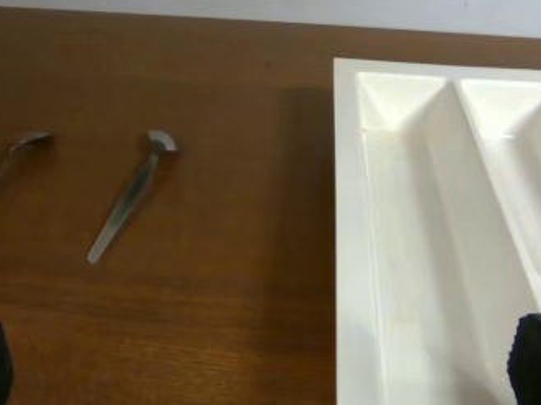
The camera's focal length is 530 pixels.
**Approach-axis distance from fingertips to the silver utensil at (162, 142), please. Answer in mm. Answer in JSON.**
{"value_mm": 308}

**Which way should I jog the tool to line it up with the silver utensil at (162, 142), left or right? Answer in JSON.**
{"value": "left"}

